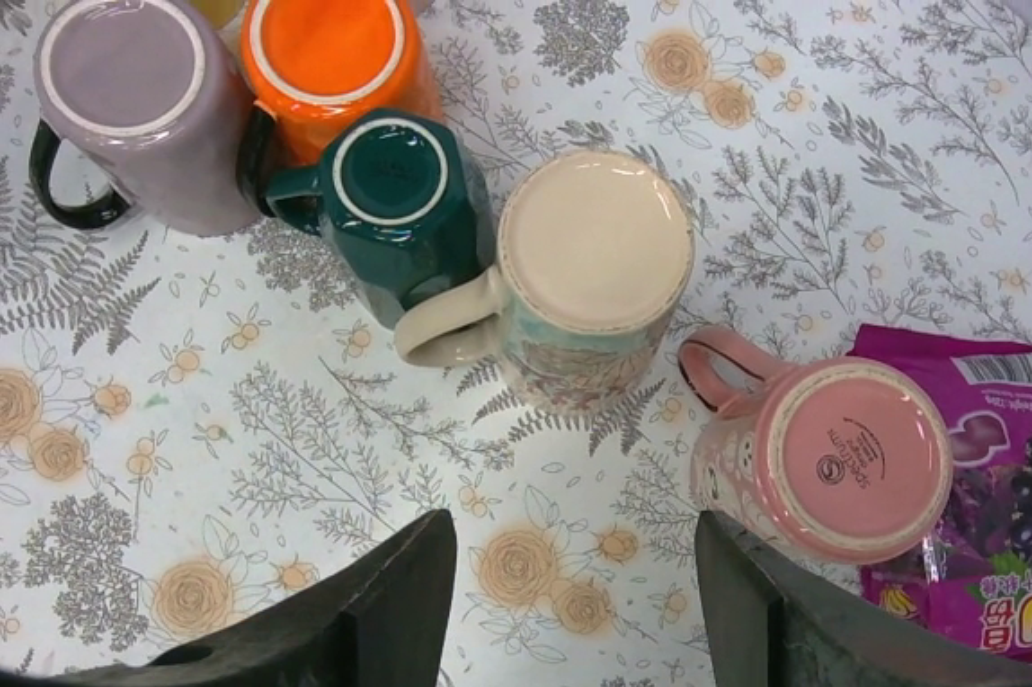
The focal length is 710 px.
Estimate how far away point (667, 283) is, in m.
0.26
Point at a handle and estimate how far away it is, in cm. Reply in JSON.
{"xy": [97, 214], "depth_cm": 37.1}
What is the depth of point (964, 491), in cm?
32.9
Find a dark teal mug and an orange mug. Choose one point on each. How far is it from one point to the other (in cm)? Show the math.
Dark teal mug: pixel (394, 196), depth ~ 28.6 cm
Orange mug: pixel (326, 62), depth ~ 32.2 cm
Difference across the image ~ 8.6 cm
Depth difference = 32.2 - 28.6 = 3.6 cm
Total distance = sqrt(difference across the image**2 + depth difference**2) = sqrt(8.6**2 + 3.6**2) = 9.3 cm
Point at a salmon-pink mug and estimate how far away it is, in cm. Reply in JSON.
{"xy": [826, 454], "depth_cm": 28.6}
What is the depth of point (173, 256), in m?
0.39
